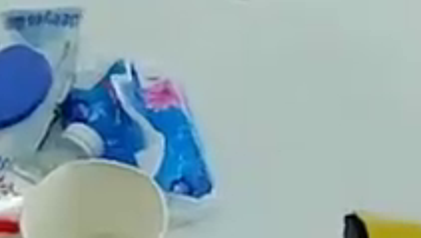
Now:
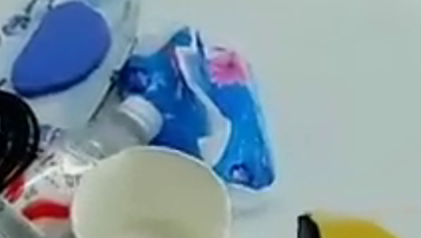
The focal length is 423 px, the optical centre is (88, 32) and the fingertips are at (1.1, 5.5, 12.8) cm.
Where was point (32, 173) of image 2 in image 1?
out of view
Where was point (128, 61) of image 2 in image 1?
[70, 94]
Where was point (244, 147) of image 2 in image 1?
[182, 162]
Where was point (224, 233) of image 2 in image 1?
[162, 229]
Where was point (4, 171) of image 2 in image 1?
out of view
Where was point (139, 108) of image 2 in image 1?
[80, 133]
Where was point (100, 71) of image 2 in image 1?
[44, 105]
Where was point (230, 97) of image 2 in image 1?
[166, 119]
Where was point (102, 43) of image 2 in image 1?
[45, 80]
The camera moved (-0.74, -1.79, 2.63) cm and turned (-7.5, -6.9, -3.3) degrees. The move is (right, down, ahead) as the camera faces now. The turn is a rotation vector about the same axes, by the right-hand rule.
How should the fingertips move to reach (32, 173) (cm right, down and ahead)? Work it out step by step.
In image 1: out of view, so can't triangulate
Depth ≈ 24.6 cm
Right of the camera ≈ -3.4 cm
Down from the camera ≈ 8.6 cm
From the fingertips = (right, down, depth) - fingertips = (-3.4, 8.6, 24.6) - (1.1, 5.5, 12.8) = (-4.5, 3.1, 11.8) cm
Is that point where the fingertips would close? no
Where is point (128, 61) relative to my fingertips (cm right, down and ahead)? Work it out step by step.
In image 1: (70, 94)
Lens distortion: small
With the camera's turn undone = (70, 94) rotated by (7.5, 6.9, 3.3) degrees = (119, 39)
Shift in y = 39 - 61 = -22 px
Pixels from centre = 39 - 32 = 7 px
Depth = (focal length × move down - pixels from centre × move ahead) / shift = (423 × (-1.79) - 7 × 2.63) / (-22) = (-757.17 - 18.41) / (-22) = -775.58 / (-22) = 35.3 cm
Right of the camera = (x - centre x) × depth / focal length = (128 - 88) × 35.3 / 423 = 3.3 cm
Down from the camera = (y - centre y) × depth / focal length = (61 - 32) × 35.3 / 423 = 2.4 cm
From the fingertips = (right, down, depth) - fingertips = (3.3, 2.4, 35.3) - (1.1, 5.5, 12.8) = (2.2, -3.1, 22.5) cm
Is that point where the fingertips would close? no
